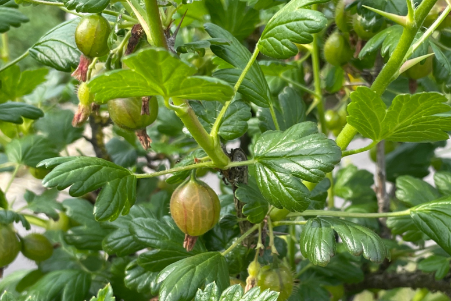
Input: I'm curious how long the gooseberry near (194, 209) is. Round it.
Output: ~3 cm
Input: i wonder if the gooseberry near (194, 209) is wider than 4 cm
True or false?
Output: false
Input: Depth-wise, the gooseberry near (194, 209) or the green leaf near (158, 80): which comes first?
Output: the green leaf
